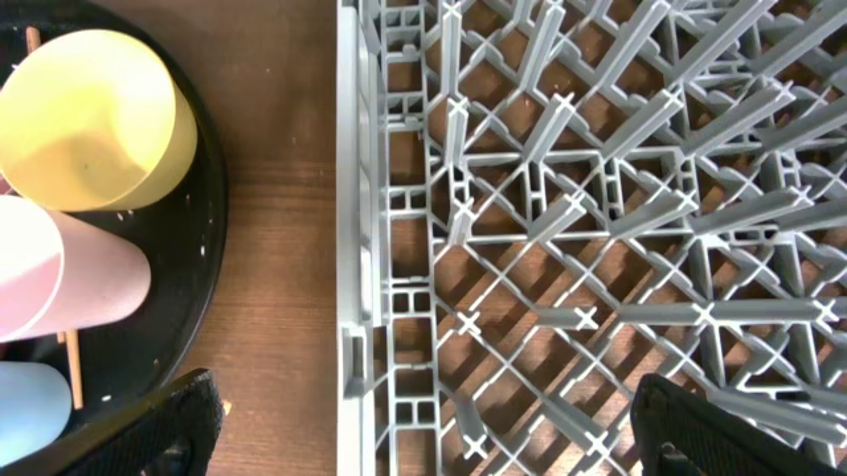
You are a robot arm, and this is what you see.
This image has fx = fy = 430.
Splitting the photo down the middle, which half would be safe to throw away if the part of the yellow bowl at x=91, y=119 is needed, right or left? Right.
If the image were mistakenly rotated 180 degrees, which side of centre would the yellow bowl at x=91, y=119 land on, left or right? Right.
